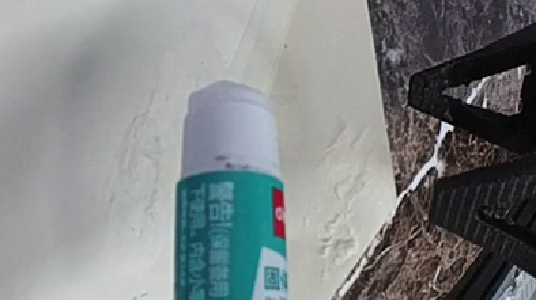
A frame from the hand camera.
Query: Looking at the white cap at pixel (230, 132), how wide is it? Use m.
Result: Close to 0.019 metres.
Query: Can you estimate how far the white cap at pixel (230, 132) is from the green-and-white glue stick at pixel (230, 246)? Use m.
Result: Estimated: 0.023 metres.
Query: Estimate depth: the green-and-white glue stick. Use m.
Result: 0.083 metres or so.
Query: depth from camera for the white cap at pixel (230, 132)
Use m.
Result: Around 0.092 metres.
